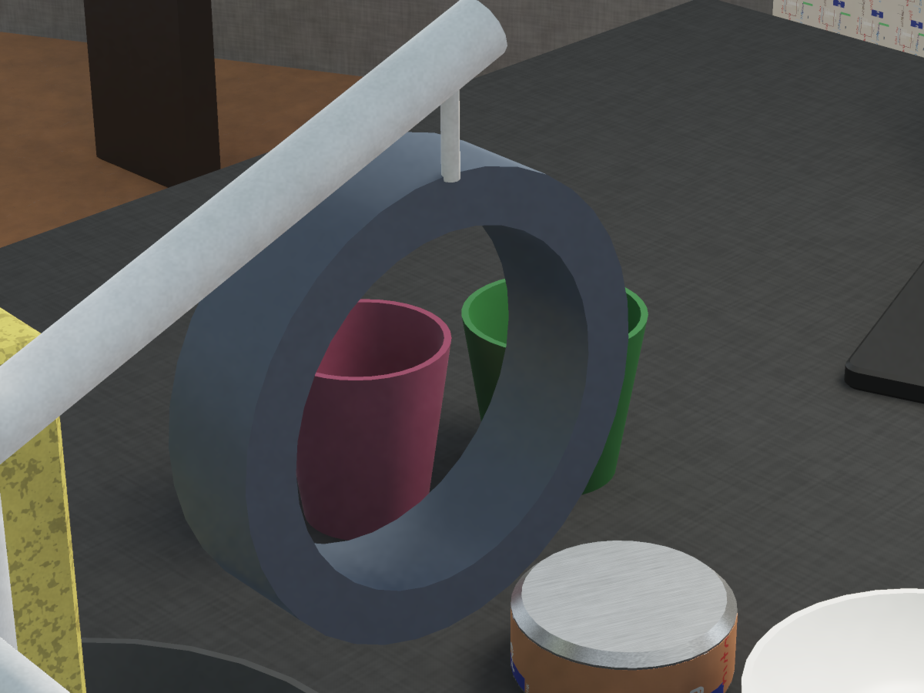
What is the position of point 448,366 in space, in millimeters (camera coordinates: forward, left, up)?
(1116, 6, -9)

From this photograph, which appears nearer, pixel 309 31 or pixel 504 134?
pixel 504 134

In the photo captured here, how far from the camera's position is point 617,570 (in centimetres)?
88.5

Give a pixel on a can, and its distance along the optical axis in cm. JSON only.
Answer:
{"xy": [622, 622], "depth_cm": 85.4}

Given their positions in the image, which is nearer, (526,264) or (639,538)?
(526,264)

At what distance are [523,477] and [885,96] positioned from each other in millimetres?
1003

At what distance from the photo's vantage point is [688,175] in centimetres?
132.7

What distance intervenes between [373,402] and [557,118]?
512 millimetres

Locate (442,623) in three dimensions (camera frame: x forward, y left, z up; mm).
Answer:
(472, 4, -56)

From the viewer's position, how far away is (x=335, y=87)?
4.16 m

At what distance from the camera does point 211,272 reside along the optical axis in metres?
0.39

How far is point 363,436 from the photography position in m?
0.94

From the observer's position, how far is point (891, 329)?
1121mm

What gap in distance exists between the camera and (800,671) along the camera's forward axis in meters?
0.86

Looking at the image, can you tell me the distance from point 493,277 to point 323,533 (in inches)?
10.44

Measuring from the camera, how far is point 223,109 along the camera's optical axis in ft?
13.31

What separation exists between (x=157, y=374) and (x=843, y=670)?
39.3 centimetres

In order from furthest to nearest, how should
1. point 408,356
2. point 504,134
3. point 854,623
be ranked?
point 504,134 > point 408,356 > point 854,623
